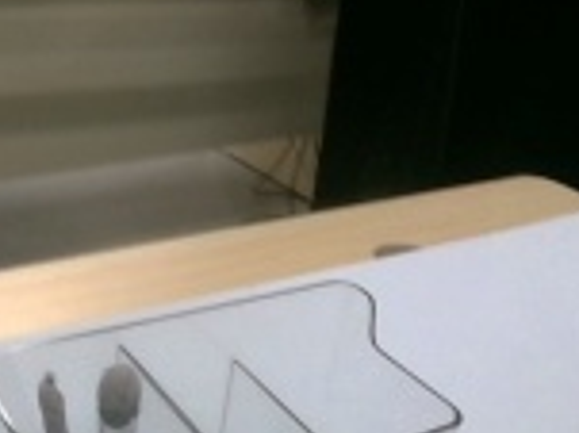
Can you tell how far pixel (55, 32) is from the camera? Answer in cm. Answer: 151.7
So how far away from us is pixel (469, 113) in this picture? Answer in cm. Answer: 159.1
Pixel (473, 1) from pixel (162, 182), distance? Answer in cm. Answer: 89.9
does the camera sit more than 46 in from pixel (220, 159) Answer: Yes.
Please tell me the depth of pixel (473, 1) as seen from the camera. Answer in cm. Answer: 154.9
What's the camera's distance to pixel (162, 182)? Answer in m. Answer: 2.108
